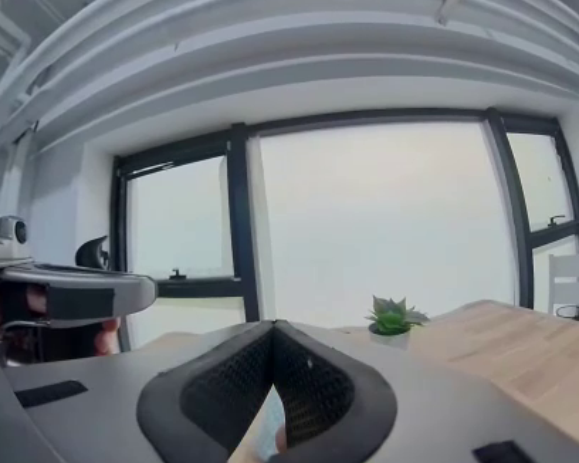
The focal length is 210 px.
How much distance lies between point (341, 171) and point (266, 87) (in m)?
0.59

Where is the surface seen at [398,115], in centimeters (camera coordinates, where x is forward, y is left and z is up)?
(108.8, -64.0, 66.1)

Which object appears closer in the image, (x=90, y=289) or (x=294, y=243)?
(x=90, y=289)

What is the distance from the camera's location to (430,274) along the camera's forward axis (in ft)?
3.54

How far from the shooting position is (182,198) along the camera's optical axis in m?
1.17

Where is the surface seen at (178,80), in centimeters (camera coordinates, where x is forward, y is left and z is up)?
(89.0, 57.8, 79.6)

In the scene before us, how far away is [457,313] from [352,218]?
0.66 m

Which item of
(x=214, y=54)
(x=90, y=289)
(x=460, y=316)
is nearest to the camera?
(x=90, y=289)

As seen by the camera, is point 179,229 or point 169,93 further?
point 179,229

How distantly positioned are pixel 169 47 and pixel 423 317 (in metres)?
1.33

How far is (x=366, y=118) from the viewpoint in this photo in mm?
1101

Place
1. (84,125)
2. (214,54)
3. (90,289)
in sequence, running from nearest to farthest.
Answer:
(90,289)
(214,54)
(84,125)

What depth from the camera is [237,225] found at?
3.492 ft

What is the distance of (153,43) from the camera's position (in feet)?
2.06

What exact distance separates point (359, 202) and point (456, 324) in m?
0.73

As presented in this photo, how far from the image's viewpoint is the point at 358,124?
114.6 centimetres

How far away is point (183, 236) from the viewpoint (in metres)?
1.17

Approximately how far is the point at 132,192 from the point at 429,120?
196.2cm

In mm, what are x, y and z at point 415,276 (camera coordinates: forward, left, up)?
(1087, -685, -247)

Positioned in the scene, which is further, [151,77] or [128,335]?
[128,335]

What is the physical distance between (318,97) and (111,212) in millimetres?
1430

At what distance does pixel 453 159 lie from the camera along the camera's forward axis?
110.5 centimetres

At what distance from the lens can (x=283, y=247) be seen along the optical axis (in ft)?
3.77
